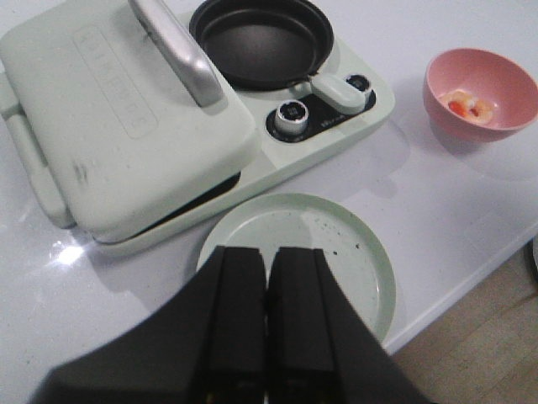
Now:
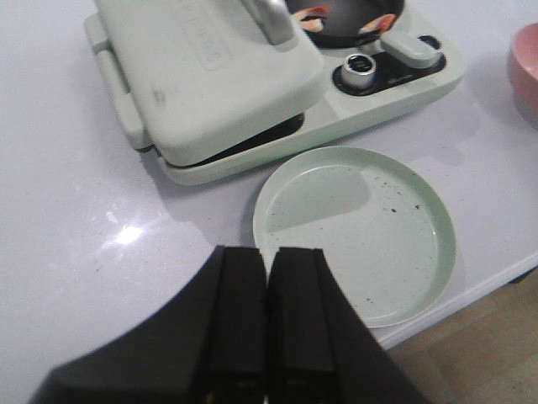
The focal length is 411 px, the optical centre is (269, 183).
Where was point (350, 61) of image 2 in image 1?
[282, 109]
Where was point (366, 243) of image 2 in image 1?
hidden
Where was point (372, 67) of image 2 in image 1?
[305, 114]
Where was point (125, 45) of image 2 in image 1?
[38, 110]
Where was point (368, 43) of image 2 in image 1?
[299, 84]
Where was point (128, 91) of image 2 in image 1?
[45, 164]
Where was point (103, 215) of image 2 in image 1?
[32, 295]
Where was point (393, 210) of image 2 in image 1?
[335, 253]
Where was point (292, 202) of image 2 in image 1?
hidden
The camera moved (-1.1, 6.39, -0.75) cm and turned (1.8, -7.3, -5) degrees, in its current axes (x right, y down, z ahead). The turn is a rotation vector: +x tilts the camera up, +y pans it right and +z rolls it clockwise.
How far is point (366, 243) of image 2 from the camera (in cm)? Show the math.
In image 1: hidden, so can't triangulate
Depth by eye ≈ 38.8 cm
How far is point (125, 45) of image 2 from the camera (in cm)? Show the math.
In image 1: (38, 110)
Lens distortion: small
Corrected for the turn = (38, 110) rotated by (-1.8, 7.3, 5) degrees = (110, 111)
Parallax in y = 111 - 45 = 66 px
Pixels from centre = 111 - 183 = -72 px
Depth = (focal length × move down - pixels from centre × move ahead) / parallax = (411 × 6.39 - (-72) × (-0.75)) / 66 = (2626.29 - 54) / 66 = 2572.29 / 66 = 39.0 cm
